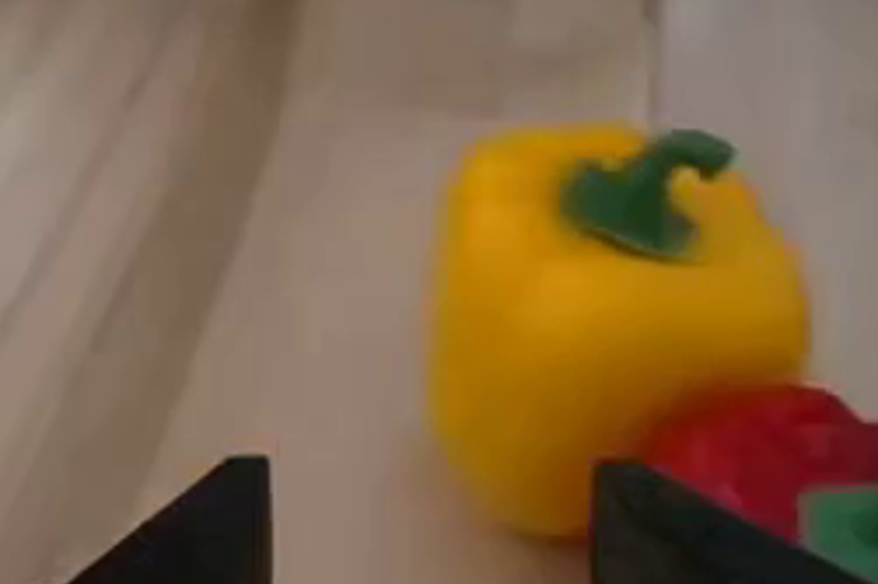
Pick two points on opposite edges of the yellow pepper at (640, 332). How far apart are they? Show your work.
Real size ≈ 6.8 cm
Opposite edges: (435, 332), (806, 332)
Size in the image = 806 - 435 = 371 px
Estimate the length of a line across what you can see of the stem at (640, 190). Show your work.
Real size ≈ 2.2 cm
Opposite edges: (615, 241), (668, 135)
Size in the image = sqrt((668 - 615)^2 + (241 - 135)^2) = 119 px
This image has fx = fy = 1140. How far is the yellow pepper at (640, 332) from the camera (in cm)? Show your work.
Depth = focal length * real size / size in the image = 1140 * 6.8 / 371 = 20.9 cm
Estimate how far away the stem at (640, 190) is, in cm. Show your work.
Depth = focal length * real size / size in the image = 1140 * 2.2 / 119 = 21.1 cm
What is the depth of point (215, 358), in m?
0.284
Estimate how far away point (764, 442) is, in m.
0.183
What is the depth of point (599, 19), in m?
0.399
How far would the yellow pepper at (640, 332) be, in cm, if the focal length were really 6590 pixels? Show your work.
Depth = focal length * real size / size in the image = 6590 * 6.8 / 371 = 120.8 cm
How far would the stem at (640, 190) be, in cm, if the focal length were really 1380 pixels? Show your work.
Depth = focal length * real size / size in the image = 1380 * 2.2 / 119 = 25.5 cm
